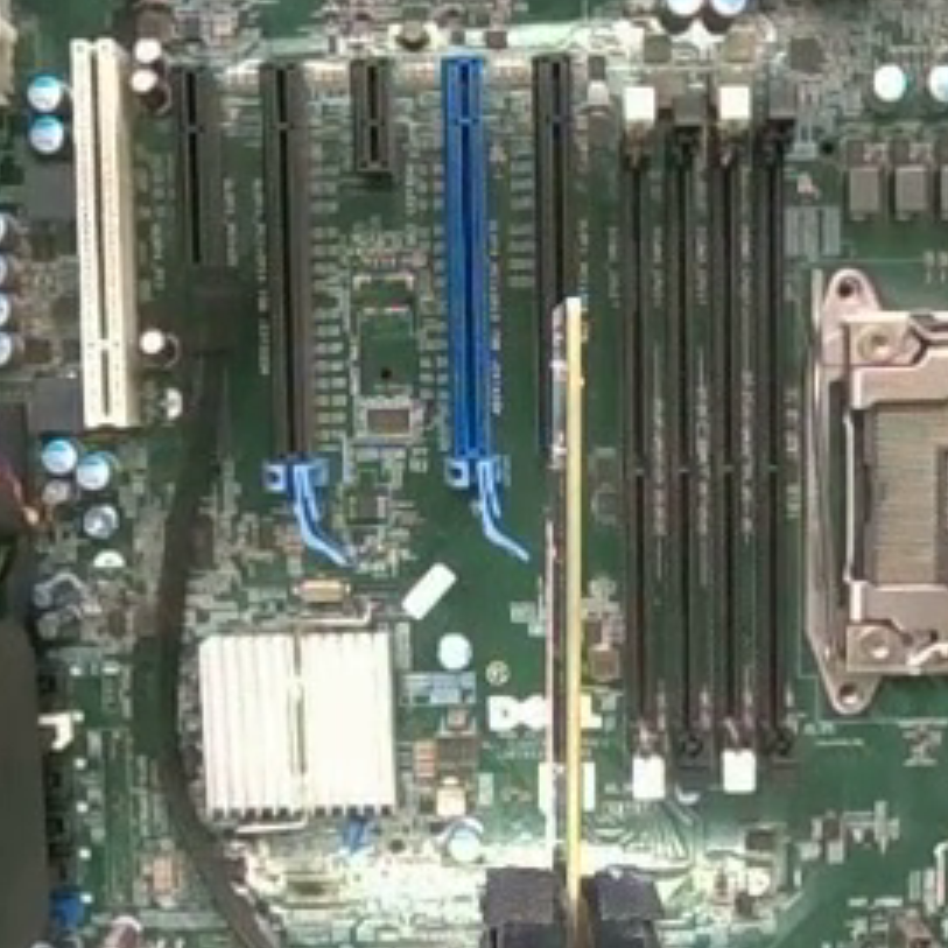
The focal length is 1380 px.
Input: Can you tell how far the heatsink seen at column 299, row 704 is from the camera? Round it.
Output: 32 centimetres.
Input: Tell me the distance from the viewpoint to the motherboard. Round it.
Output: 32 centimetres.
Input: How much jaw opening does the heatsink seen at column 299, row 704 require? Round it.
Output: 4 centimetres.
